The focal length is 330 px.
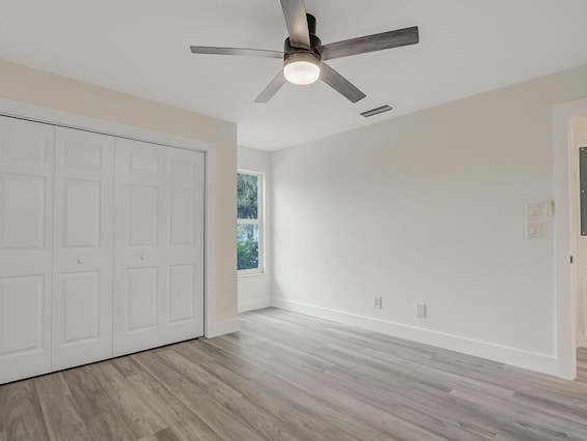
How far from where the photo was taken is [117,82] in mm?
2811

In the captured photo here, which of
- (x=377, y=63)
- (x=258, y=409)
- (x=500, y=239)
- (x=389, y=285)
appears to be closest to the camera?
(x=258, y=409)

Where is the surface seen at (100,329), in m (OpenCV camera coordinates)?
(-1.74, 0.99, 2.88)

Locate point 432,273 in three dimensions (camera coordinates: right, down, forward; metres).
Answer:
(1.44, 0.55, 3.44)

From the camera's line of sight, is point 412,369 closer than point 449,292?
Yes

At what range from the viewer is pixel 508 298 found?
2.96 meters

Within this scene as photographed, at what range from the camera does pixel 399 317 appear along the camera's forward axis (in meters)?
3.67

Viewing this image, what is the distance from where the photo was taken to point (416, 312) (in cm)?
353

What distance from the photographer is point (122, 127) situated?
3.01 metres

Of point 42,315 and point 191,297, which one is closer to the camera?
point 42,315

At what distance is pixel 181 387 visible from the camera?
241 cm

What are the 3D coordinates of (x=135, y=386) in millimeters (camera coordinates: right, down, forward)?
(-1189, 1249, 2409)

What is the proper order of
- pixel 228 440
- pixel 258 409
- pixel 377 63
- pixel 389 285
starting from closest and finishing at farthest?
pixel 228 440 < pixel 258 409 < pixel 377 63 < pixel 389 285

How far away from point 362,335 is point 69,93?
3.70m

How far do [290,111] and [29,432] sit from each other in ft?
10.8

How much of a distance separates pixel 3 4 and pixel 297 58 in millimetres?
1735

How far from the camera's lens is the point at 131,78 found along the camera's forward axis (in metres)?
2.74

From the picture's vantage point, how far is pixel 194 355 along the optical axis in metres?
3.05

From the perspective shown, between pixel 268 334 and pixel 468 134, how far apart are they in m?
2.95

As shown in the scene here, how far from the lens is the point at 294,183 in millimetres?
4882

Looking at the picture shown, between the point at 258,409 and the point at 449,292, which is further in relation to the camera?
the point at 449,292

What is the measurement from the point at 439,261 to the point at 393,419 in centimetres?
181

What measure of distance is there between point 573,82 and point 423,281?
6.91 ft
